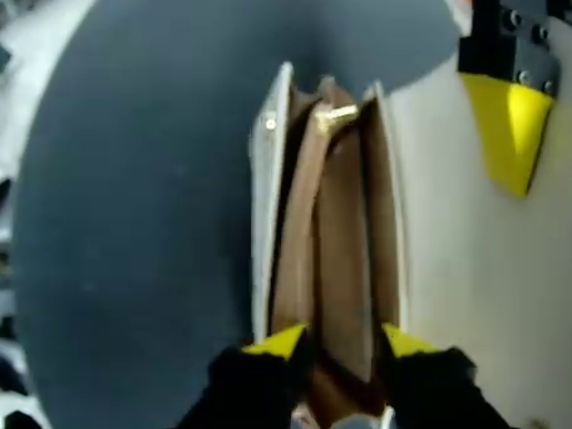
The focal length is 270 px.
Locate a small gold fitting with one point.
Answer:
(335, 114)

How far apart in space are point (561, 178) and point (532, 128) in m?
0.018

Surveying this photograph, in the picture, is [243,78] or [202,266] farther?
[243,78]

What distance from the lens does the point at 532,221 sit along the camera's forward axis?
6.0cm

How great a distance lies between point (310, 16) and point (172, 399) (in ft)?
1.461

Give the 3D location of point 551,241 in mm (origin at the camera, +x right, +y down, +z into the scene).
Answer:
(81, 7, 52)

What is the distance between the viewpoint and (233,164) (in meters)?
0.229

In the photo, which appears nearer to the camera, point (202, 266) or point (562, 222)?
point (562, 222)

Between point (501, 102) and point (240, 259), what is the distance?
203mm

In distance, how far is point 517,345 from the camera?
0.197 feet

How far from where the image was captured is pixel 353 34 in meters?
0.289

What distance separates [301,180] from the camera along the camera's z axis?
0.116 metres

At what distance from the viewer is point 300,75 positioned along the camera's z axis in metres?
0.259

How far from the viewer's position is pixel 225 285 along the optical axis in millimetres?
210

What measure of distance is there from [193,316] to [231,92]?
20.5cm

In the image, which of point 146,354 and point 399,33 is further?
point 399,33

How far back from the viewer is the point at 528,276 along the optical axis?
0.060 meters

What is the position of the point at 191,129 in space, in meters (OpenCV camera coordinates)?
(-0.089, -0.076, 0.226)
